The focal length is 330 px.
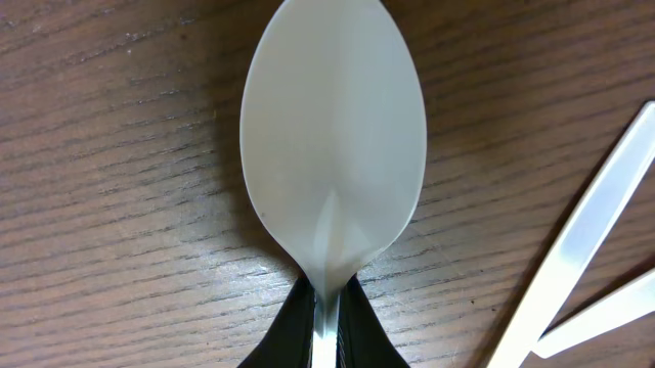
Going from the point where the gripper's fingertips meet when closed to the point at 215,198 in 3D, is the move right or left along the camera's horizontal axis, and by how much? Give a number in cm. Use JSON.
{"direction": "left", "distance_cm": 2.7}

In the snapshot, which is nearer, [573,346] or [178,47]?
[178,47]

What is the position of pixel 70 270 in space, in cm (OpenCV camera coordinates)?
(-7.3, 2.5, 9.5)

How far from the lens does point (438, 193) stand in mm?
82

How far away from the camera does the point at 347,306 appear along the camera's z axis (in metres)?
0.077

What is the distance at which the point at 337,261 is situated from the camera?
0.085 metres

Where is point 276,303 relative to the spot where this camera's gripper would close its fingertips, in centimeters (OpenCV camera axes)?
(-1.4, 0.1, 0.4)

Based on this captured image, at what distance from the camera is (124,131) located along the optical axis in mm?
76

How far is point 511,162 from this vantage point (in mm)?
78

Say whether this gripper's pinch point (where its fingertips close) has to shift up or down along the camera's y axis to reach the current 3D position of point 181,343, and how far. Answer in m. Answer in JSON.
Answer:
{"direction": "down", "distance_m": 0.018}

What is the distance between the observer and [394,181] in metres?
0.075

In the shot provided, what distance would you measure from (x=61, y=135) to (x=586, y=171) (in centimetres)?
12.5

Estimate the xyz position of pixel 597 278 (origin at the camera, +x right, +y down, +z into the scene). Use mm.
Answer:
(77, 27, 93)

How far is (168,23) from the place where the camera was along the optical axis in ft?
0.219

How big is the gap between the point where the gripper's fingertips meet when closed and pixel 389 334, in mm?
26

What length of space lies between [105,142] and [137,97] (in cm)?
1.5

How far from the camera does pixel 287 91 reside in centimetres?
7.0

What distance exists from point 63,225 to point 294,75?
2.93 inches

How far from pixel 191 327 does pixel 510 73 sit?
0.366 ft

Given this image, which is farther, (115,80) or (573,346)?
(573,346)

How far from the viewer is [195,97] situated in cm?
7.3

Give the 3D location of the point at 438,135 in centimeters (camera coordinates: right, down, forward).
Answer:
(2.6, -1.1, 7.6)

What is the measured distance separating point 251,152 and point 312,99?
19mm

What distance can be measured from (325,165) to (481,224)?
4.4 centimetres
